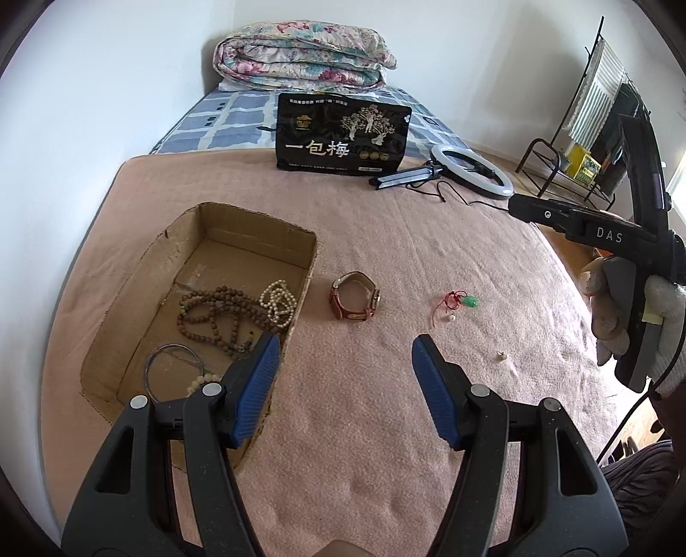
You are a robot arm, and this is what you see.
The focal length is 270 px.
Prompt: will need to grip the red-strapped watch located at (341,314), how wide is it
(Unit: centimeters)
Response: Approximately 5.7 cm

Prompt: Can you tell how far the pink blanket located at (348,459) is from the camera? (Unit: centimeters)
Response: Approximately 20.1 cm

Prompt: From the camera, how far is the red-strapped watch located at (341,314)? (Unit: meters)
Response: Approximately 0.285 m

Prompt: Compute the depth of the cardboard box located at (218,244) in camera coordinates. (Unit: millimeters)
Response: Approximately 317 mm

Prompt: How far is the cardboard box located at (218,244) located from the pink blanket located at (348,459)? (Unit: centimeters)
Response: Approximately 29.3 cm

